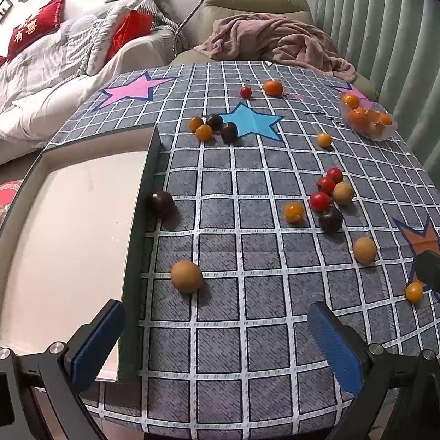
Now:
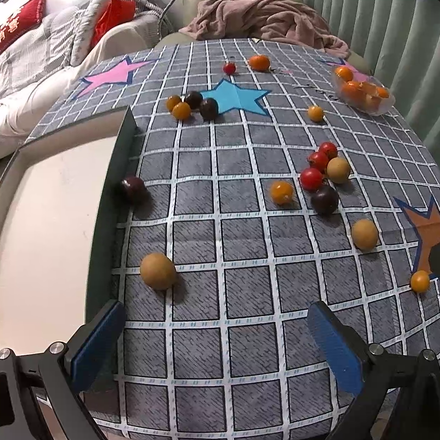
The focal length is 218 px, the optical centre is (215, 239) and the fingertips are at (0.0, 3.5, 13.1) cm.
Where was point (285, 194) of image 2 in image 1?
[296, 214]
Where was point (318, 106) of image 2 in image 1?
[326, 133]
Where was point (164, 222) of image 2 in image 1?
[190, 233]
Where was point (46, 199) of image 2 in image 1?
[71, 204]
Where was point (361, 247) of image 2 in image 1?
[361, 262]
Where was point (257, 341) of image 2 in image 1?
[271, 339]
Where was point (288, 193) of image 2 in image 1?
[299, 213]
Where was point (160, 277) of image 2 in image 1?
[189, 281]
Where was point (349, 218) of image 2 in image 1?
[351, 236]
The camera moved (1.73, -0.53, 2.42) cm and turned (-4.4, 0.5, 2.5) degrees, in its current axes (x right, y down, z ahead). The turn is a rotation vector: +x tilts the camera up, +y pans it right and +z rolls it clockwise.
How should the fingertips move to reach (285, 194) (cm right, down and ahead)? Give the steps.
In image 1: (296, 214)
Lens distortion: small
With the camera's turn undone = (296, 214) rotated by (4.4, -0.5, -2.5) degrees = (293, 193)
Disparity in x = 293 - 285 = 8 px, too small to triangulate
Depth by eye ~ 17.2 cm
Right of the camera ~ 5.8 cm
Down from the camera ~ -3.8 cm
From the fingertips = (right, down, depth) - fingertips = (5.8, -3.8, 17.2) - (0.0, 3.5, 13.1) = (5.8, -7.3, 4.1) cm
Is that point where the fingertips would close? no
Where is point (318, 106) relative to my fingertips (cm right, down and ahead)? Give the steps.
In image 1: (326, 133)
Lens distortion: too large to triangulate
Depth by eye ~ 22.5 cm
Right of the camera ~ 13.5 cm
Down from the camera ~ -17.4 cm
From the fingertips = (right, down, depth) - fingertips = (13.5, -17.4, 22.5) - (0.0, 3.5, 13.1) = (13.5, -20.9, 9.4) cm
Is that point where the fingertips would close? no
